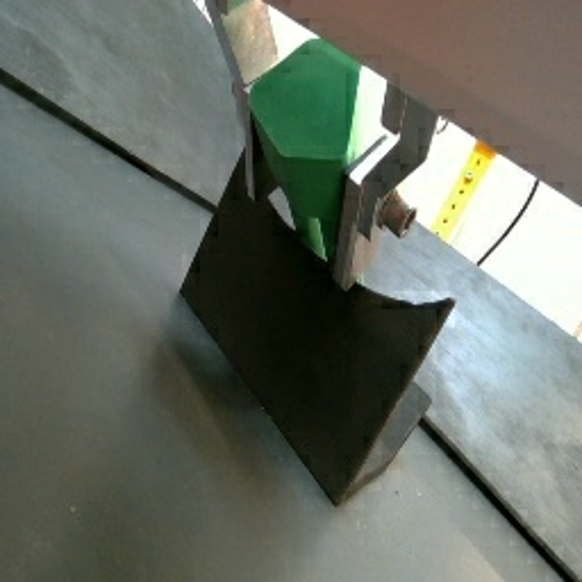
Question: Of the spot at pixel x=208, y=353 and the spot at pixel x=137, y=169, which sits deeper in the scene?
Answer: Of the two, the spot at pixel x=208, y=353 and the spot at pixel x=137, y=169, the farther is the spot at pixel x=137, y=169.

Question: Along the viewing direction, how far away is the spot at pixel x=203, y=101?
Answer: The distance between the camera and the spot at pixel x=203, y=101 comes out to 46.4 cm.

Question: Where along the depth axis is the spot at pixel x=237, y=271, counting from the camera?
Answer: The range from the camera to the spot at pixel x=237, y=271 is 18.1 cm.

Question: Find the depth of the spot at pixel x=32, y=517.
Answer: The range from the camera to the spot at pixel x=32, y=517 is 6.8 cm.

